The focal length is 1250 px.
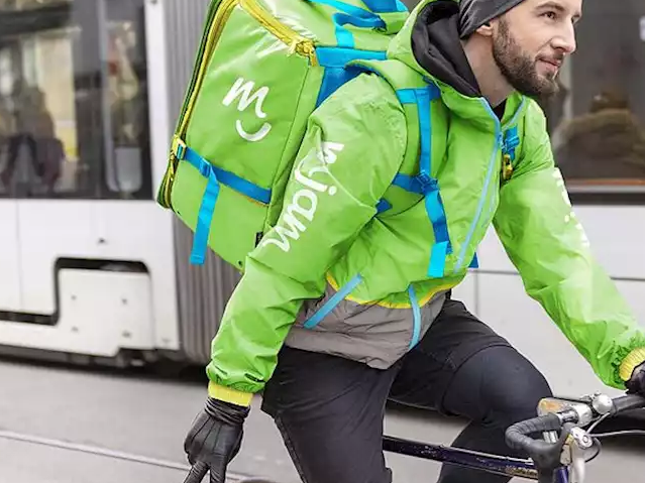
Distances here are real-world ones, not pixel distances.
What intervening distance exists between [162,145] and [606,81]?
284 centimetres

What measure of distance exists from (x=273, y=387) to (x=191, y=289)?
4722 millimetres

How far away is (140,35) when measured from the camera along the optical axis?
7496mm

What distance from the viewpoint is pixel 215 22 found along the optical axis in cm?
279

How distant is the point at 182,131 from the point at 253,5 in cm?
32

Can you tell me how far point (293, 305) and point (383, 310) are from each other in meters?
0.23

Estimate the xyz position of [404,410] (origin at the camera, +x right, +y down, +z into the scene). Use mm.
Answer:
(435, 901, 6619)

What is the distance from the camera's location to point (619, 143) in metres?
5.61

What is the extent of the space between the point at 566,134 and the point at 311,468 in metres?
3.56

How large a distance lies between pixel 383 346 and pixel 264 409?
0.32 meters

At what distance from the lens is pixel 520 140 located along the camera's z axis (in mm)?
2716

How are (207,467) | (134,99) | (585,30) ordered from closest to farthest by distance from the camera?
(207,467)
(585,30)
(134,99)

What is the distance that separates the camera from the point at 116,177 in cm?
773

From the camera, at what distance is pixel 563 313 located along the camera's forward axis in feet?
8.50

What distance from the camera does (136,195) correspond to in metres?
7.62

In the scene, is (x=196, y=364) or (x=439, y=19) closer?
(x=439, y=19)

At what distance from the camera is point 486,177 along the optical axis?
8.21 feet

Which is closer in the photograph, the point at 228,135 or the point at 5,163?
the point at 228,135

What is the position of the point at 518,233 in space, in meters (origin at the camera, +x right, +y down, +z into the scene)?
(0.43, -0.02, 2.73)

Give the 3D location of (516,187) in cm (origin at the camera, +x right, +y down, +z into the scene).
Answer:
(43, -12, 273)

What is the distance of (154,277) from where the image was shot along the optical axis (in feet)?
24.7

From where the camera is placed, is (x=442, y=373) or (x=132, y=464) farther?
(x=132, y=464)

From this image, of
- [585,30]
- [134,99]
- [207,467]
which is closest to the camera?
[207,467]
